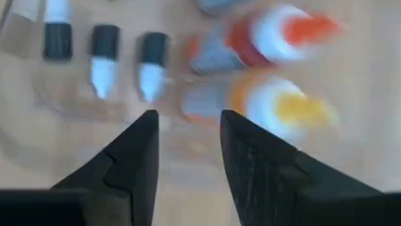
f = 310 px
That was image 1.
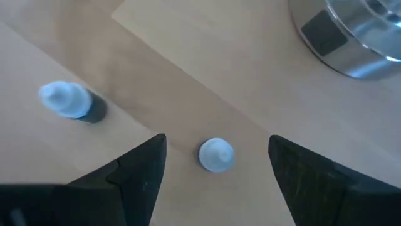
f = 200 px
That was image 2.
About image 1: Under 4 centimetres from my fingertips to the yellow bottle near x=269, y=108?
No.
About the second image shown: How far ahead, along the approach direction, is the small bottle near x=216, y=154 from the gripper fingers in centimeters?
2.1
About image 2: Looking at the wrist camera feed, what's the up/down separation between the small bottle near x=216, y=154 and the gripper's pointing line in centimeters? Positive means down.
1.8
